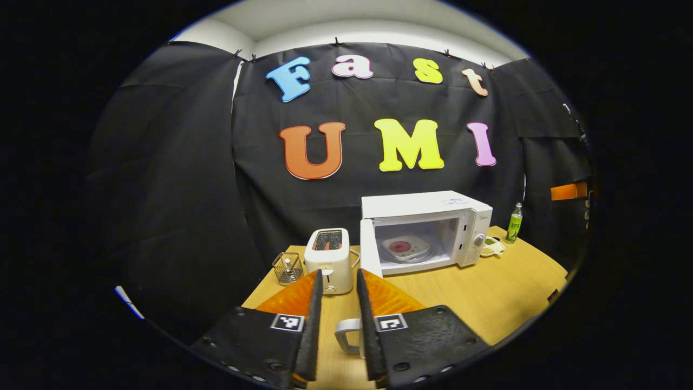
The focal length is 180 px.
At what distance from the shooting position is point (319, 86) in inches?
27.06

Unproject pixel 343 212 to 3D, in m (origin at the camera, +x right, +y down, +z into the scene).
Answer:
(-0.007, 0.074, 0.775)

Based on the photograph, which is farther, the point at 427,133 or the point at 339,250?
the point at 427,133

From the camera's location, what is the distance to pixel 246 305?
13.27 inches

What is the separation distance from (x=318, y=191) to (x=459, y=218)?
22.54 inches

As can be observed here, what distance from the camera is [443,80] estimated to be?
2.164ft

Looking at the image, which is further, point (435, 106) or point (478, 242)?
point (435, 106)

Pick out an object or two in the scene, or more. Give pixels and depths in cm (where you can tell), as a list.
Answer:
- wire basket (287, 267)
- white microwave (425, 208): 44.4 cm
- white toaster (329, 259): 38.3 cm

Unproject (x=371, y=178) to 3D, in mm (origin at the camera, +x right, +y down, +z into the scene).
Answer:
(121, -101, 775)

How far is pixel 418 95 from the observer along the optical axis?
0.697 meters

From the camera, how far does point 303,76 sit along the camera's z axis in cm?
66.5

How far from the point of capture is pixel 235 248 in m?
0.654

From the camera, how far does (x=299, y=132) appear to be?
2.366 feet

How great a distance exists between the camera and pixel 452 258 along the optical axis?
1.467 ft

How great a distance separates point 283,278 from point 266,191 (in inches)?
18.02

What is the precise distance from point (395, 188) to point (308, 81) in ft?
2.489

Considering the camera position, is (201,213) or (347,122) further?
(347,122)

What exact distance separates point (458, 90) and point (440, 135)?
0.408 meters
